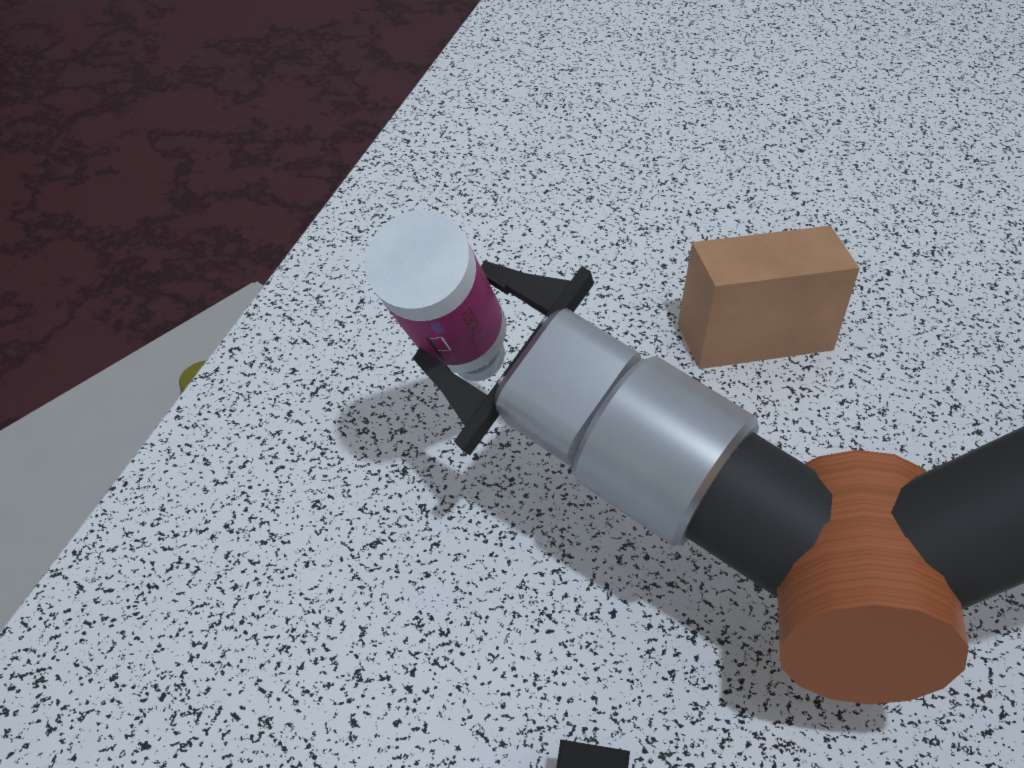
<question>From where the camera stands, is the spot at (507, 552) or the bottle at (438, 292) closer?</question>
<answer>The bottle at (438, 292).</answer>
<question>From where the camera stands, is the block at (766, 296) or the spot at (859, 550) closer?</question>
<answer>The spot at (859, 550).</answer>
<question>From where the camera stands, is the spot at (795, 263) or the spot at (159, 158) closer?</question>
<answer>The spot at (795, 263).</answer>
<question>From where the camera stands, is the spot at (421, 51) or the spot at (186, 248) closer?</question>
<answer>The spot at (186, 248).</answer>
<question>From this vantage point, how far off is the spot at (87, 156)?</question>
<answer>About 96.4 inches.</answer>
